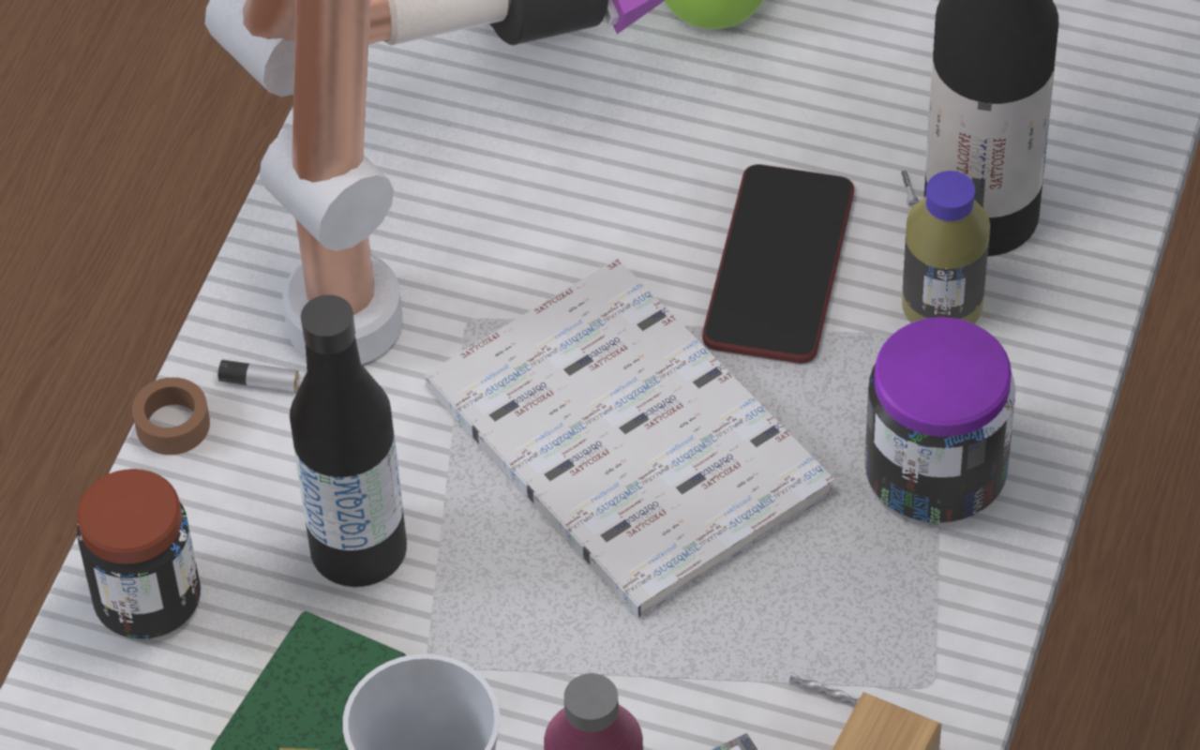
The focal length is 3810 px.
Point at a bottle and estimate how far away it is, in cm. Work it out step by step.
Position in the image: (946, 251)
Edge pixels: (904, 244), (987, 249)
Apparent span = √((987 - 904)² + (249 - 244)²) = 83 px
Physical span ≈ 5.1 cm
Distance = focal length · physical span / apparent span = 3810 · 5.1 / 83 = 234.1 cm
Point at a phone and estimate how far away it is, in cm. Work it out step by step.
Position in the image: (778, 263)
Edge pixels: (723, 250), (834, 276)
Apparent span = √((834 - 723)² + (276 - 250)²) = 114 px
Physical span ≈ 7.5 cm
Distance = focal length · physical span / apparent span = 3810 · 7.5 / 114 = 250.7 cm
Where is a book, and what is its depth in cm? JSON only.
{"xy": [629, 436], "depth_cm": 237.1}
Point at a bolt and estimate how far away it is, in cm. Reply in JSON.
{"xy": [907, 186], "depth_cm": 249.8}
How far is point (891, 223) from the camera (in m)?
2.487
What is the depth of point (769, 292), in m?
2.444
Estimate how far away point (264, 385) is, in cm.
241.1
